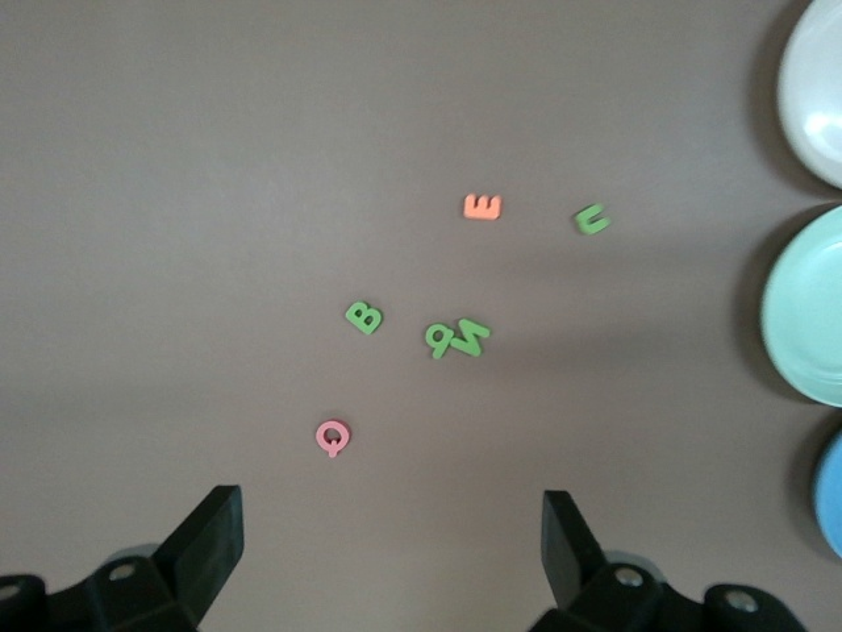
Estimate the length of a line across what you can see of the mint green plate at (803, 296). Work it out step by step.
True span ≈ 15.1 cm
Opposite edges: (801, 232), (801, 391)
Apparent span = 391 - 232 = 159 px
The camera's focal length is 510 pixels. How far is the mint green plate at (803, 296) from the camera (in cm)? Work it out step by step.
Distance = focal length · true span / apparent span = 510 · 15.1 / 159 = 48.4 cm
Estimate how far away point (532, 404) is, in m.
0.513
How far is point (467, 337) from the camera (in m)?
0.496
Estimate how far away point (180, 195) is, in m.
0.482
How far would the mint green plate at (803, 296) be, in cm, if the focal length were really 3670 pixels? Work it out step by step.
Distance = focal length · true span / apparent span = 3670 · 15.1 / 159 = 348.5 cm
